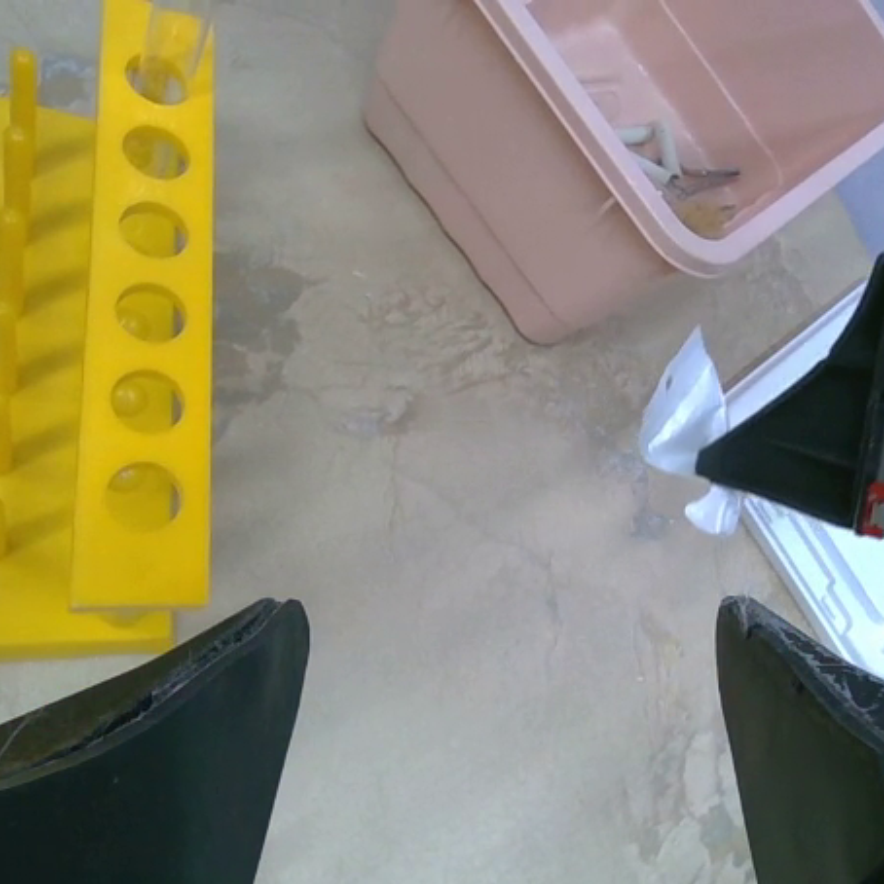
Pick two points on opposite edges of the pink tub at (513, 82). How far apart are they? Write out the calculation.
Real size ~ 23.3 cm
Opposite edges: (404, 171), (847, 171)
Apparent size = 847 - 404 = 443 px
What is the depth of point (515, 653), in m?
0.41
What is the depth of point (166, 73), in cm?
31.0
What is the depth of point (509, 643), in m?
0.41
